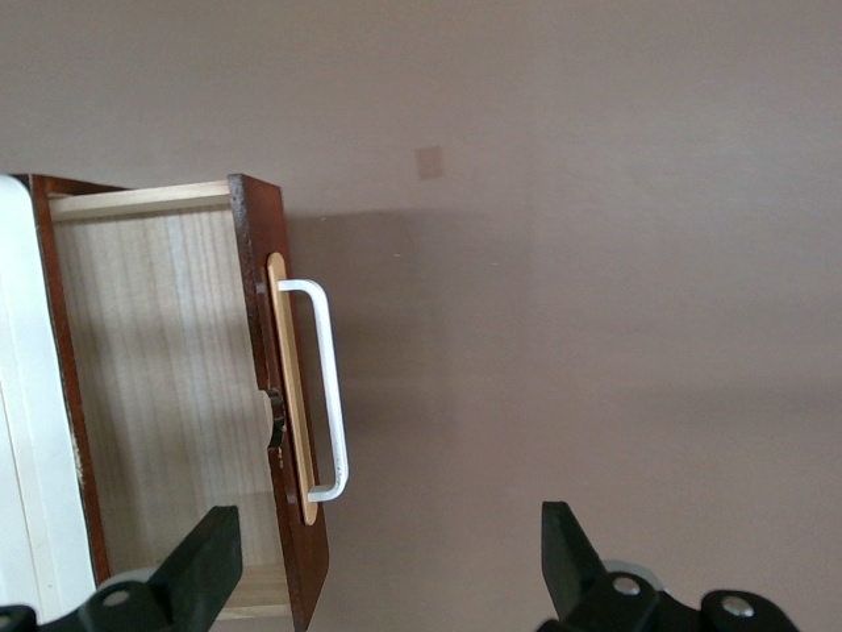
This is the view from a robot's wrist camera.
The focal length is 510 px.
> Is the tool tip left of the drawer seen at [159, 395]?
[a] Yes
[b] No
[b] No
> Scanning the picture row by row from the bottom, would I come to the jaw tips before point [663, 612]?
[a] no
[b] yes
[a] no
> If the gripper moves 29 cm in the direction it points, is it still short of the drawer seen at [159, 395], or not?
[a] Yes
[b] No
[b] No
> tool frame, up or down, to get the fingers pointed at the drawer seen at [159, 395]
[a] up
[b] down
[b] down
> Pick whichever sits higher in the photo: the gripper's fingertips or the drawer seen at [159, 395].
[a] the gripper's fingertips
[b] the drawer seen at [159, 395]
[b] the drawer seen at [159, 395]
